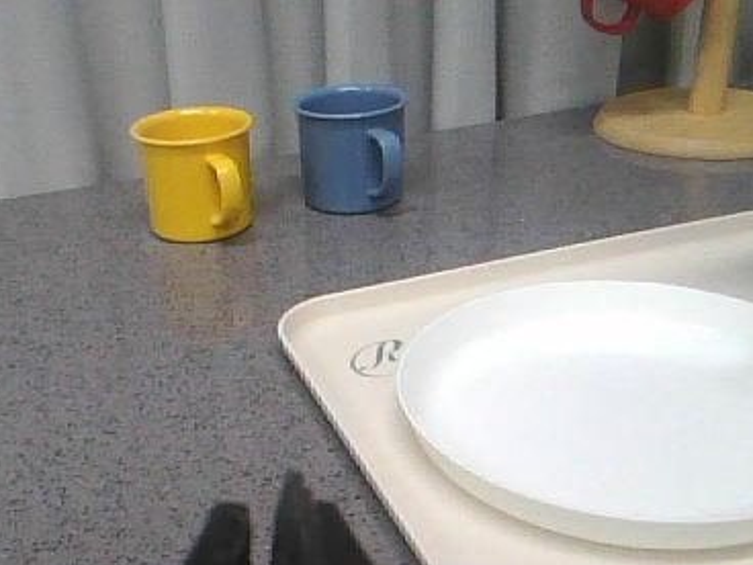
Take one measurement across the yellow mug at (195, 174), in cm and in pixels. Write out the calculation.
Physical span ~ 6.6 cm
Edges: (146, 174), (250, 174)
Apparent span = 250 - 146 = 104 px
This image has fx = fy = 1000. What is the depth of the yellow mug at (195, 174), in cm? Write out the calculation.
Depth = focal length * physical span / apparent span = 1000 * 6.6 / 104 = 63.5 cm
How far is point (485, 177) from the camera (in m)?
0.71
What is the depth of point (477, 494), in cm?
37.1
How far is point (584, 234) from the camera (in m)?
0.60
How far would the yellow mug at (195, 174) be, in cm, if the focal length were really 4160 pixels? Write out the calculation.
Depth = focal length * physical span / apparent span = 4160 * 6.6 / 104 = 264.0 cm
